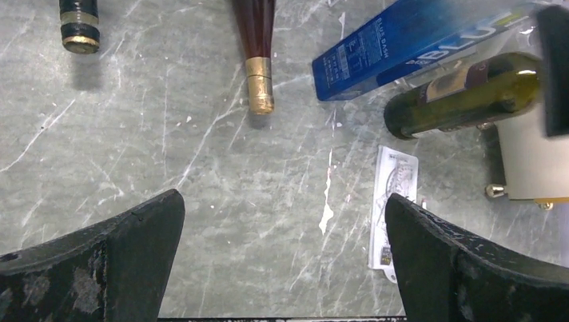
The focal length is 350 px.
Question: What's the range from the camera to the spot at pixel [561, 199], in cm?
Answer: about 48.0 cm

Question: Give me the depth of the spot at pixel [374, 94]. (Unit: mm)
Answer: about 519 mm

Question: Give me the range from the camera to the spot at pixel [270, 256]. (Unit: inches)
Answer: about 16.3 in

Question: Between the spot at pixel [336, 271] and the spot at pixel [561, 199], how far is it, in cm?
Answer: about 34.6 cm

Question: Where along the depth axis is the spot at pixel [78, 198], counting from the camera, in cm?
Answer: about 33.6 cm

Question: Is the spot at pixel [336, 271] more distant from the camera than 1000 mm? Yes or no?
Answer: no

